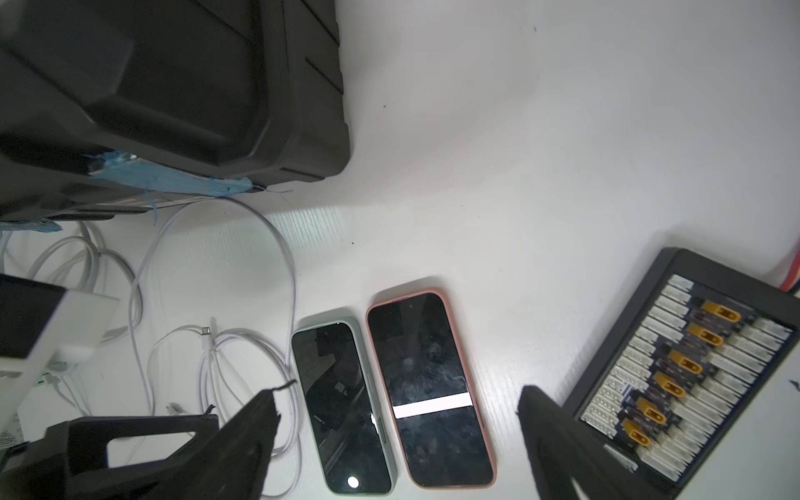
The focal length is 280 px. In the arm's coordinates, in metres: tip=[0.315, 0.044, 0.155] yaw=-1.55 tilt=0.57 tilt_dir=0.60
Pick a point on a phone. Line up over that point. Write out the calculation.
Phone: at (409, 323)
Spot straight below the gripper: (453, 317)
Error right in the picture: about -0.035 m
Error up in the picture: about -0.008 m
Picture right, in the arm's axes = (cos(yaw), sin(yaw)) = (cos(-1.55), sin(-1.55)) = (0.021, -1.000)
Picture up, in the arm's axes = (-sin(yaw), cos(yaw)) = (1.000, 0.021)
Move = error right * picture right + error up * picture up = -0.035 * (0.021, -1.000) + (-0.008) * (1.000, 0.021) = (-0.009, 0.035) m
New position = tip + move = (0.315, 0.044) + (-0.009, 0.035) = (0.306, 0.079) m
Length of the move = sqrt((-0.009)^2 + 0.035^2) = 0.036 m
Lined up before the move (within 0.02 m)? 0.036 >= 0.02, so no
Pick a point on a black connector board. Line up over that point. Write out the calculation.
Black connector board: at (701, 337)
Spot straight below the gripper: (453, 317)
Error right in the picture: about 0.144 m
Error up in the picture: about 0.003 m
Picture right, in the arm's axes = (cos(yaw), sin(yaw)) = (cos(-1.55), sin(-1.55)) = (0.021, -1.000)
Picture up, in the arm's axes = (-sin(yaw), cos(yaw)) = (1.000, 0.021)
Move = error right * picture right + error up * picture up = 0.144 * (0.021, -1.000) + 0.003 * (1.000, 0.021) = (0.006, -0.144) m
New position = tip + move = (0.315, 0.044) + (0.006, -0.144) = (0.321, -0.100) m
Length of the move = sqrt(0.006^2 + (-0.144)^2) = 0.144 m
Lined up before the move (within 0.02 m)? 0.144 >= 0.02, so no
